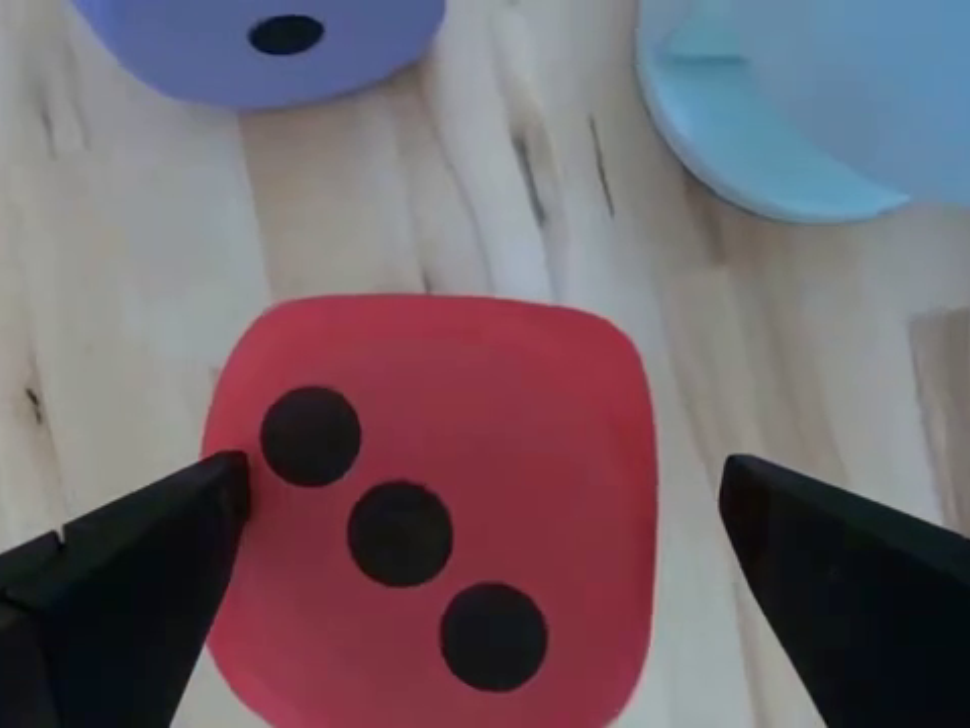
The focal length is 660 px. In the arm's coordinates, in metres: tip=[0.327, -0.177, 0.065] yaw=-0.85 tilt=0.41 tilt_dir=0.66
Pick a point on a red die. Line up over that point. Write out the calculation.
Red die: pixel (435, 508)
Going straight down, the gripper lands at: (489, 480)
Error right in the image ≈ -0.009 m
Error up in the image ≈ -0.006 m
Image right, in the arm's axes = (cos(yaw), sin(yaw)) = (cos(-0.85), sin(-0.85)) = (0.660, -0.751)
Image up, in the arm's axes = (-sin(yaw), cos(yaw)) = (0.751, 0.660)
Move = error right * image right + error up * image up = -0.009 * (0.660, -0.751) + (-0.006) * (0.751, 0.660) = (-0.010, 0.003) m
Goal = tip + move = (0.327, -0.177) + (-0.010, 0.003) = (0.317, -0.174) m
Distance to move = sqrt((-0.010)^2 + 0.003^2) = 0.010 m
Already lined up (within 0.02 m)? 0.010 < 0.02, so yes
